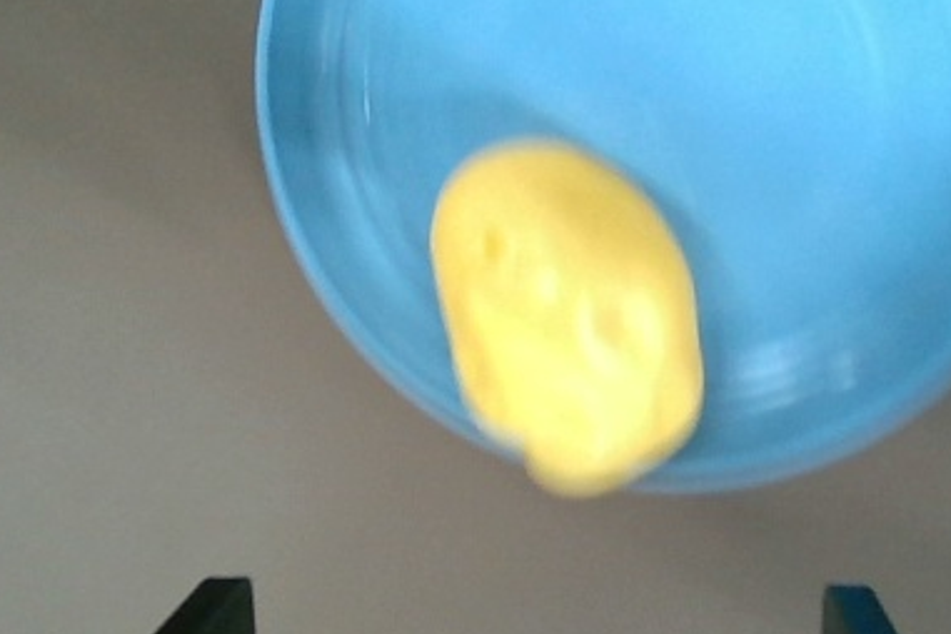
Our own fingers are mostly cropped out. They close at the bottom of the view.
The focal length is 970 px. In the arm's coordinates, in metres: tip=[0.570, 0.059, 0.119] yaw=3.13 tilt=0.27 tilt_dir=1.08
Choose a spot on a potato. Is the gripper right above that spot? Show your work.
Potato: at (567, 310)
Spot straight below the gripper: (600, 396)
Offset right in the picture ≈ -0.007 m
Offset up in the picture ≈ 0.021 m
Picture right, in the arm's axes = (cos(yaw), sin(yaw)) = (cos(3.13), sin(3.13)) = (-1.000, 0.012)
Picture up, in the arm's axes = (-sin(yaw), cos(yaw)) = (-0.012, -1.000)
Move = offset right × picture right + offset up × picture up = -0.007 × (-1.000, 0.012) + 0.021 × (-0.012, -1.000) = (0.007, -0.021) m
Target = tip + move = (0.570, 0.059) + (0.007, -0.021) = (0.577, 0.038) m
Distance to move = √(0.007² + (-0.021)²) = 0.022 m
Lined up (within 0.02 m)? 0.022 ≥ 0.02, so no
